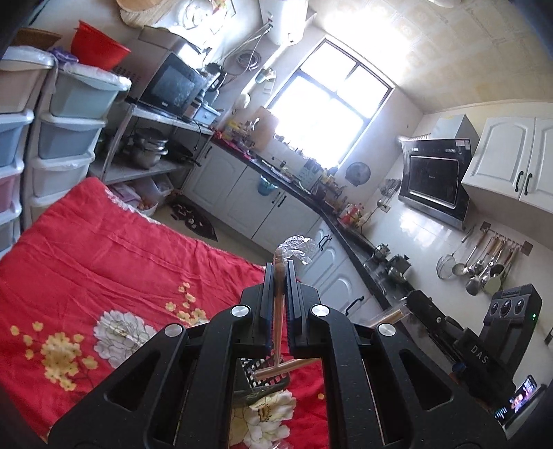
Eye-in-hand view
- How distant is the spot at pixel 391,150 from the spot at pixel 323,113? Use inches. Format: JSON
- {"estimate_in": 38.6}
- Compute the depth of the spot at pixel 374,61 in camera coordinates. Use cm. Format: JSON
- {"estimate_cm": 195.1}
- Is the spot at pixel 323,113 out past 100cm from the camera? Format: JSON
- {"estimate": true}
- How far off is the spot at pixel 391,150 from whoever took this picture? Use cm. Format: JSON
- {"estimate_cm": 231.3}
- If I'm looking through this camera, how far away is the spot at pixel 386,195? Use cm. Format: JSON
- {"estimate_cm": 214.2}
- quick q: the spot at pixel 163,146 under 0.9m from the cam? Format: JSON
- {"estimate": false}
